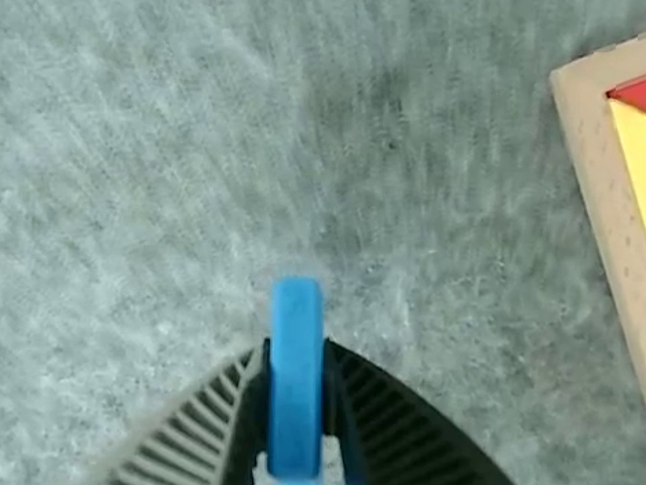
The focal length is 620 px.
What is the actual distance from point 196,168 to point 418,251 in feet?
0.195

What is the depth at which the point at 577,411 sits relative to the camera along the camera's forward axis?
0.164 metres

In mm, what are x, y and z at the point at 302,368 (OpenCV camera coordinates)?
(-4, 24, 118)

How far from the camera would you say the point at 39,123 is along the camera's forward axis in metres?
0.158

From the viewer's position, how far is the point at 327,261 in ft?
0.525

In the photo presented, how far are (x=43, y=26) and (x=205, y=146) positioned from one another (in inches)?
1.87

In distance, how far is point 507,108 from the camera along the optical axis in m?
0.154

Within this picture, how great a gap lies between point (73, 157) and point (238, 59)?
0.048m

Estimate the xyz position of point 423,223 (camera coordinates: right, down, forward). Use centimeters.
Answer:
(2.5, -0.5, 15.8)

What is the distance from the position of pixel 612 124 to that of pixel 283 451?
0.107 metres

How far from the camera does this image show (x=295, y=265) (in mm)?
160

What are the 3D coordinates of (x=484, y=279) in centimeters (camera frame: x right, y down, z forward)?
(4.1, 0.9, 15.9)

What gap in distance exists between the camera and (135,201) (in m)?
0.160

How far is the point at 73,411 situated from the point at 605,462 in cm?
14.4

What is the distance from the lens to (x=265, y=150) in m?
0.157

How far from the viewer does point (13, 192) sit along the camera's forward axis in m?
0.160

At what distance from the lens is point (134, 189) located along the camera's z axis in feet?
0.524
